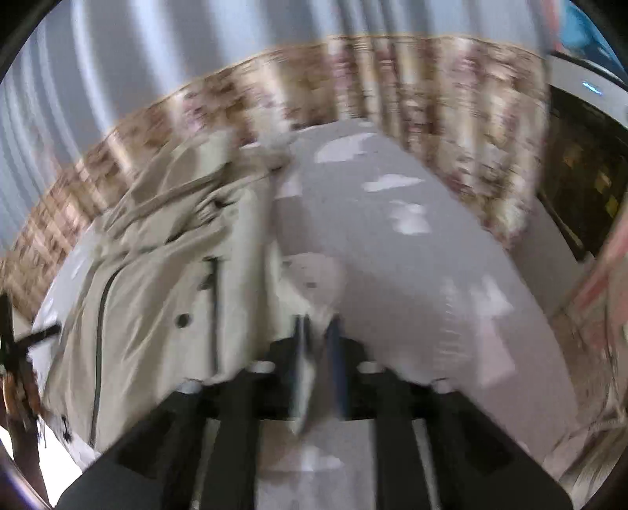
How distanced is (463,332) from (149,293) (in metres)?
0.27

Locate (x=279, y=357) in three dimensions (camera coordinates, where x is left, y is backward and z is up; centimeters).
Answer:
(1.4, -9.0, -4.0)

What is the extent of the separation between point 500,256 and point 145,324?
0.33m

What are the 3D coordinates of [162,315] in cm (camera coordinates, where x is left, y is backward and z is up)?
(13.4, -17.9, -5.2)

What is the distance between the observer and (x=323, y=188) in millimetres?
318

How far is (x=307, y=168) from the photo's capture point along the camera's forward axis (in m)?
0.37

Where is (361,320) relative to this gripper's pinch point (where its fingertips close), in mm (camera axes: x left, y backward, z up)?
(-34, -46, -12)

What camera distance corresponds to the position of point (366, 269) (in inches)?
8.16

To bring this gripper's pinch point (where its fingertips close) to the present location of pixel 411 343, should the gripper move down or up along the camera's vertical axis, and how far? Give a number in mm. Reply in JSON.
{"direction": "down", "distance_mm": 24}

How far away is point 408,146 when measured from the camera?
673 mm

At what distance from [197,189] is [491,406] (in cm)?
39.7

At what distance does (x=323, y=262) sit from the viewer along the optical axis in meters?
0.22

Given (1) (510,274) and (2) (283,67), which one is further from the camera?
(2) (283,67)

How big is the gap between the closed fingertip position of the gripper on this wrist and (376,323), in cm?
6.3

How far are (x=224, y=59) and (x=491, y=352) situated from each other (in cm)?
82.2

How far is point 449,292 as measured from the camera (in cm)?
17.1

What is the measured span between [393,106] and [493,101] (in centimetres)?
32.0

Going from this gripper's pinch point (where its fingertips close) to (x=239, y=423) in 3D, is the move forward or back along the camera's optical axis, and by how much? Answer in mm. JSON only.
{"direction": "back", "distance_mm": 78}

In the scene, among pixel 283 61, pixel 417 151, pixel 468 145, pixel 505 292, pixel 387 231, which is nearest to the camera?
pixel 505 292

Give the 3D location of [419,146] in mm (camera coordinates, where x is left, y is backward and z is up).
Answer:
(-333, -655, 351)

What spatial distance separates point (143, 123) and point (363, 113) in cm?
68.1

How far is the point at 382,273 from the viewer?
7.91 inches

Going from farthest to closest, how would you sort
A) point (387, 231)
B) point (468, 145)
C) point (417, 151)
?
point (417, 151)
point (468, 145)
point (387, 231)

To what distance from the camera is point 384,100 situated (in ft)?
1.83

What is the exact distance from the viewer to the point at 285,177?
0.37 m

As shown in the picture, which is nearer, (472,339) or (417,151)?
(472,339)

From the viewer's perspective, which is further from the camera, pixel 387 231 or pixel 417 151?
pixel 417 151
